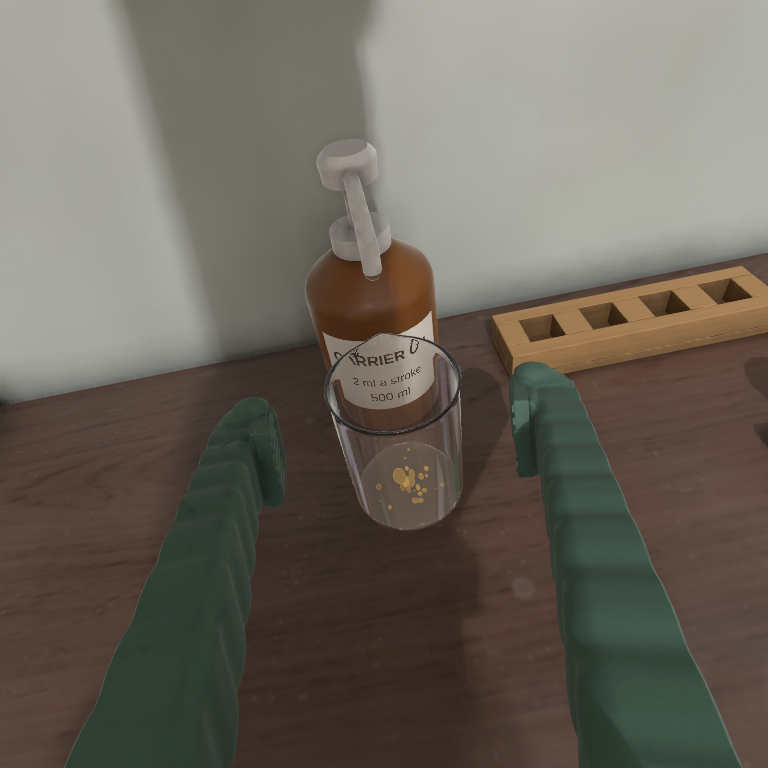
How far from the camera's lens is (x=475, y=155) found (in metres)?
0.35

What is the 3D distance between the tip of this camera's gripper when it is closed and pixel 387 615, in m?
0.11

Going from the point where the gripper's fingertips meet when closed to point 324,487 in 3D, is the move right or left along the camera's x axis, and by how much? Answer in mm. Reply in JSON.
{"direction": "left", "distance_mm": 44}

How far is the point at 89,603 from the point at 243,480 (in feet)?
0.67

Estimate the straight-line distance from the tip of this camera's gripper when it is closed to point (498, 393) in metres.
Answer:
0.16

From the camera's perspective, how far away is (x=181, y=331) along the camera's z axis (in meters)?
0.41

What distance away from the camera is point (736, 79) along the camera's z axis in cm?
34.0

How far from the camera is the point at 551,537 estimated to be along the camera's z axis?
0.12m

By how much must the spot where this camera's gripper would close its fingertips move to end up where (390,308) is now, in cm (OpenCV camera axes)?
(-0.1, -6.1, 5.3)

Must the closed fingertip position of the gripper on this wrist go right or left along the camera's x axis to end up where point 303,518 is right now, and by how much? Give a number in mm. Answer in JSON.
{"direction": "left", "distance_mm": 56}

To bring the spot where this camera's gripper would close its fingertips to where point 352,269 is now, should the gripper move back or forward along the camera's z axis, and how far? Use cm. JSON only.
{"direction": "forward", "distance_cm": 5.5}

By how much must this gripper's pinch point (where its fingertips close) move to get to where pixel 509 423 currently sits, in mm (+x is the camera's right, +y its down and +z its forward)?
(82, 9, 115)

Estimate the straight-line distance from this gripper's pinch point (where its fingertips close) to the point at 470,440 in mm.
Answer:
124

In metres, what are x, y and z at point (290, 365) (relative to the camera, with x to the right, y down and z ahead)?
(-0.079, -0.016, 0.422)

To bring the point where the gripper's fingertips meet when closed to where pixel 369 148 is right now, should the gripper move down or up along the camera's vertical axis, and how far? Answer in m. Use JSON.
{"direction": "up", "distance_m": 0.139}

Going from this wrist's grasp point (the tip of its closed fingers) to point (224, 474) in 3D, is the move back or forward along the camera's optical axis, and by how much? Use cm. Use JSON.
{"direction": "back", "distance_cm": 6.7}

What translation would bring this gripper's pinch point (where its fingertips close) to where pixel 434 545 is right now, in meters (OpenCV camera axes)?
(0.025, 0.076, 0.060)

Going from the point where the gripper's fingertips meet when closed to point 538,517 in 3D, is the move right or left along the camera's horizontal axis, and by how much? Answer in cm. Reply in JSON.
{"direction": "right", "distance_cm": 8.6}

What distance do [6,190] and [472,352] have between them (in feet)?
1.11

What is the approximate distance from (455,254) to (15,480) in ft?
1.23
